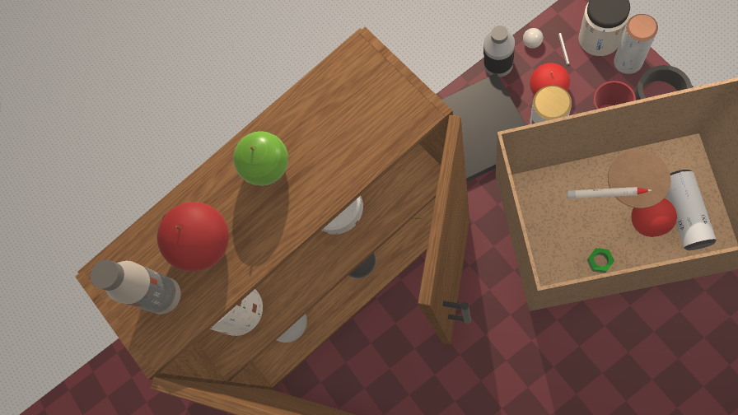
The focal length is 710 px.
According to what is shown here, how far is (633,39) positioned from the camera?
4.038 ft

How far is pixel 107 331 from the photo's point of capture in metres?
2.207

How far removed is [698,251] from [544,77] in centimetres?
41.0

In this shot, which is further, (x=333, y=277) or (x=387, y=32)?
(x=387, y=32)

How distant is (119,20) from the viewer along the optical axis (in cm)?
252.6

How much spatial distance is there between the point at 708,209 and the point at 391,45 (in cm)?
131.0

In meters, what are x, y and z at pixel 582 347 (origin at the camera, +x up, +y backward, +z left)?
(-0.243, -1.226, -0.370)

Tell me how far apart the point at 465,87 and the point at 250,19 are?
1293 mm

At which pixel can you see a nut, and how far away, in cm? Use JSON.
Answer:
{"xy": [605, 254], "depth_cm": 124.5}

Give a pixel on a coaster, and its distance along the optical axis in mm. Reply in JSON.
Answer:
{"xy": [640, 176], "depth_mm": 1210}

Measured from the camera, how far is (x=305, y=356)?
128.6 cm

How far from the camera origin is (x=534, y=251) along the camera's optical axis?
1282mm

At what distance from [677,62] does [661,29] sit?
0.120 meters

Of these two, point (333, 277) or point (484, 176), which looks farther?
point (484, 176)

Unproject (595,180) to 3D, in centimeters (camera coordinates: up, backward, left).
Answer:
(4.9, -130.1, -41.5)

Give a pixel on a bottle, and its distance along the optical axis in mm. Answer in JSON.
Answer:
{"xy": [136, 286], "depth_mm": 749}

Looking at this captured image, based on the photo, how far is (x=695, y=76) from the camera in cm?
213.7

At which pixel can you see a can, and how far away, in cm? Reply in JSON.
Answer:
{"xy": [690, 211], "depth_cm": 120.7}

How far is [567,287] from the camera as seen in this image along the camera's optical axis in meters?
1.072

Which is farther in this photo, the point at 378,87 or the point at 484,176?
the point at 484,176

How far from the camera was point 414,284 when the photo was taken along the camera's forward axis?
1.303m
